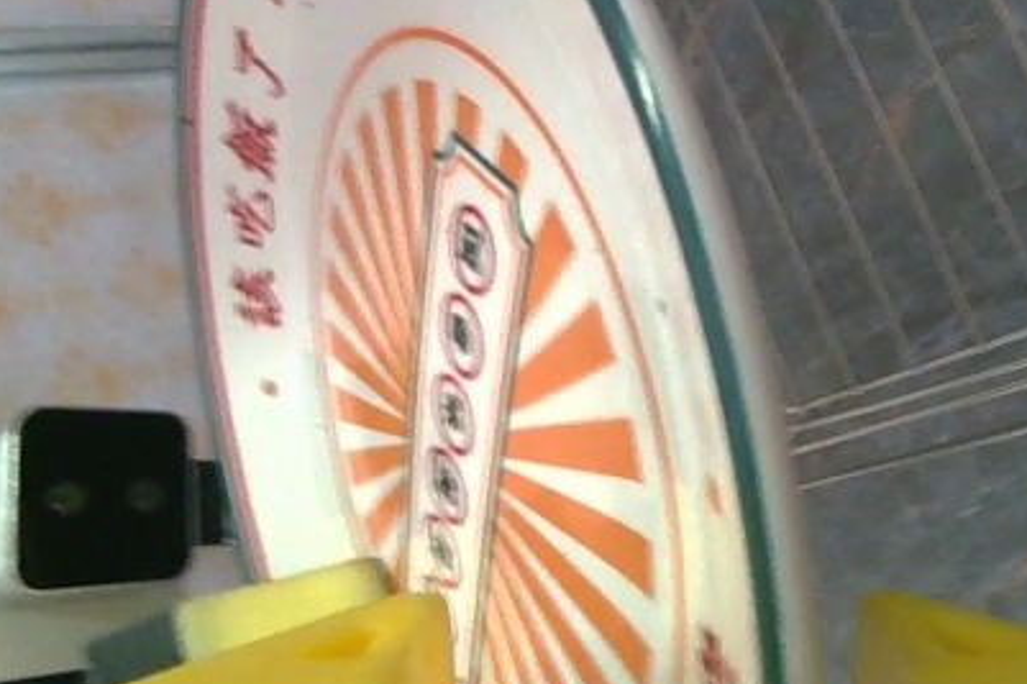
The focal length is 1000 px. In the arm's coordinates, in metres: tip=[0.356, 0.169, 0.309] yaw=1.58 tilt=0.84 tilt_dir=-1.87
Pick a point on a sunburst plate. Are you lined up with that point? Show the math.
Sunburst plate: at (464, 298)
Spot straight below the gripper: (662, 637)
Offset right in the picture ≈ -0.047 m
Offset up in the picture ≈ 0.021 m
Picture right, in the arm's axes = (cos(yaw), sin(yaw)) = (cos(1.58), sin(1.58)) = (-0.009, 1.000)
Picture up, in the arm's axes = (-sin(yaw), cos(yaw)) = (-1.000, -0.009)
Move = offset right × picture right + offset up × picture up = -0.047 × (-0.009, 1.000) + 0.021 × (-1.000, -0.009) = (-0.021, -0.047) m
Target = tip + move = (0.356, 0.169) + (-0.021, -0.047) = (0.335, 0.122) m
Length of the move = √((-0.021)² + (-0.047)²) = 0.051 m
Lined up (within 0.02 m)? 0.051 ≥ 0.02, so no
